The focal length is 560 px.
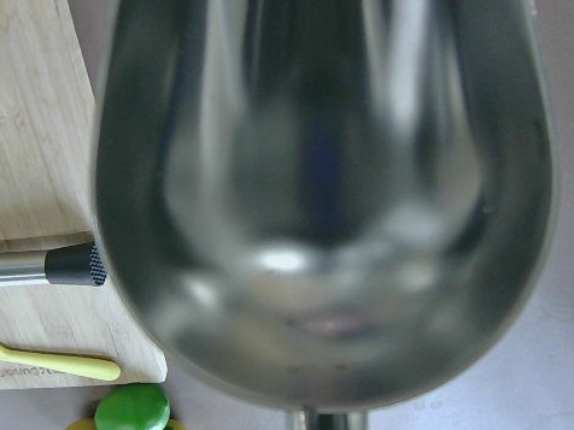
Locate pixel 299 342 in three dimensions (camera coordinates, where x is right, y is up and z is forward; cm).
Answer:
(0.2, -2.3, 10.1)

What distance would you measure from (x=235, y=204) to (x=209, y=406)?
460mm

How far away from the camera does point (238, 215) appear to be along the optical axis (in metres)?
0.11

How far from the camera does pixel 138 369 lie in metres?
0.47

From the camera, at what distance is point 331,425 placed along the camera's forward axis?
0.10m

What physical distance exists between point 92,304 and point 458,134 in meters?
0.38

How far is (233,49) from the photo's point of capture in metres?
0.11

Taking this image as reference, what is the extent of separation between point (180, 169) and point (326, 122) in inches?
1.24

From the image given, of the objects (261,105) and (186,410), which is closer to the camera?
(261,105)

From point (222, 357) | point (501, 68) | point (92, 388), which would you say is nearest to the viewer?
point (222, 357)

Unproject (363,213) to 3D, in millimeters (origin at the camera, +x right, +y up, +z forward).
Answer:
(15, 0, 111)

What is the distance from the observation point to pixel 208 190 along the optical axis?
107mm

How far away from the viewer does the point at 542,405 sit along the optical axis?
1.747ft

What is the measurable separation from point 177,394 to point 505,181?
45.6 centimetres

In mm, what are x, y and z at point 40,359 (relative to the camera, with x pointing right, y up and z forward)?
(-201, -118, 451)

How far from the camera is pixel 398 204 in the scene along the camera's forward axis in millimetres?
111

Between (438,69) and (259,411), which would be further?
(259,411)

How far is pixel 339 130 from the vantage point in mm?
115

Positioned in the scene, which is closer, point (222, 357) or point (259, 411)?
point (222, 357)

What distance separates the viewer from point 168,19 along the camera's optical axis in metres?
0.11

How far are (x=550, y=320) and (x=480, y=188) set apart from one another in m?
0.41

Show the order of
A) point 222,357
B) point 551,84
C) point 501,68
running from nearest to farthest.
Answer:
point 222,357
point 501,68
point 551,84
